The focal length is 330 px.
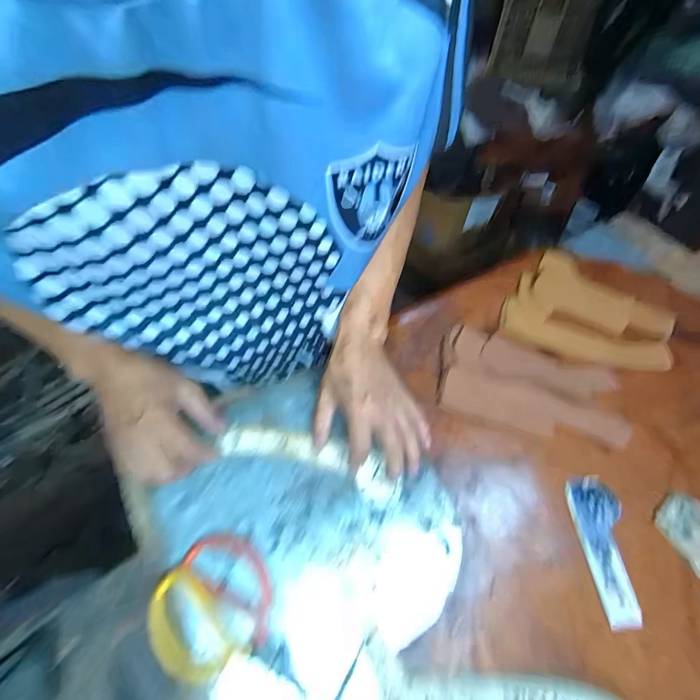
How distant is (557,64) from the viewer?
4.335 ft

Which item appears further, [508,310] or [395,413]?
[508,310]

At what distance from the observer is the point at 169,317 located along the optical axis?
0.804 feet

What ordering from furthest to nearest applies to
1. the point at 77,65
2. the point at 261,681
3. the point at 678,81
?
the point at 678,81 > the point at 261,681 > the point at 77,65

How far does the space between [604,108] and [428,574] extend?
1.65m

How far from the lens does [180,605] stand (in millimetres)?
292

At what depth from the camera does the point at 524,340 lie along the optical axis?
44.0 centimetres

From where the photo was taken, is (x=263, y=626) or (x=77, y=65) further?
(x=263, y=626)

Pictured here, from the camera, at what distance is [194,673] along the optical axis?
10.88 inches

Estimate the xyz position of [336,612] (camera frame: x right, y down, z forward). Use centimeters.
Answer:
(-1.3, 24.3, 30.6)

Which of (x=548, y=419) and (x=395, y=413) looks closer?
(x=395, y=413)

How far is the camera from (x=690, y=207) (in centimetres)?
103.0

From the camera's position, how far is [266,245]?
227 millimetres

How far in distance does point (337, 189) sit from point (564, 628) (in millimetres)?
419

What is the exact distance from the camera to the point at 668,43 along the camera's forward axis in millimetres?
1087

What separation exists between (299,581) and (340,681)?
8.2 centimetres

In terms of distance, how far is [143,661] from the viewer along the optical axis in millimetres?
306

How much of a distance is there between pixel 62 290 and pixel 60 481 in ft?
4.56

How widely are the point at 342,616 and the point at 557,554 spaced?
0.722ft

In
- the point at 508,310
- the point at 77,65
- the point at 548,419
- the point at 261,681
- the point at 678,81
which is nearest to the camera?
the point at 77,65

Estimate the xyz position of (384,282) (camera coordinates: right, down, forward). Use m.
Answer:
(0.037, -0.071, 0.351)

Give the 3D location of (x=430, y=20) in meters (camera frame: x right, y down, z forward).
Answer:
(0.039, -0.160, 0.160)

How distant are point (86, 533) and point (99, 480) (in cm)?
17.4
